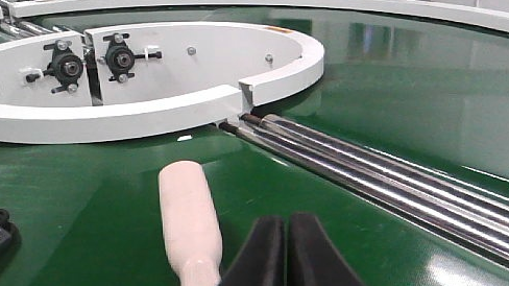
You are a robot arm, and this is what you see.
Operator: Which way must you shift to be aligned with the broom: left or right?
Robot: Left
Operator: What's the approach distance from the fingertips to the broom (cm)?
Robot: About 19.8 centimetres
